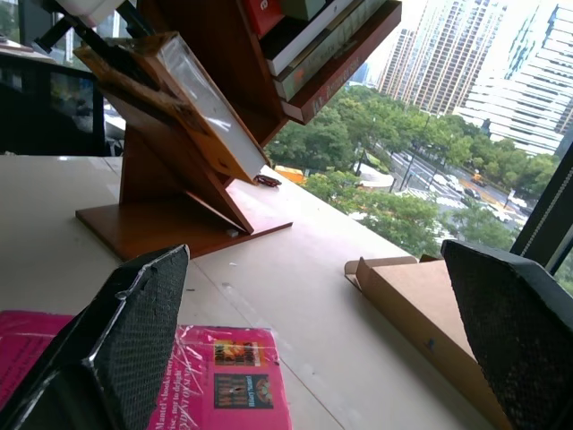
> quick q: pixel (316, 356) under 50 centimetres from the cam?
Yes.
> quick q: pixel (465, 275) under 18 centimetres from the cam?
Yes.
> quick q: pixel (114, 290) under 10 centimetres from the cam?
Yes.
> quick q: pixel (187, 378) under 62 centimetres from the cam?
Yes.
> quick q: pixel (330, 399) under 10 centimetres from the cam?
No.
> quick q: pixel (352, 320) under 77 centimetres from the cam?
Yes.
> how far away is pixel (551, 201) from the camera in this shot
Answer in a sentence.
The z-distance from the camera to pixel (551, 201) is 60.1 centimetres.
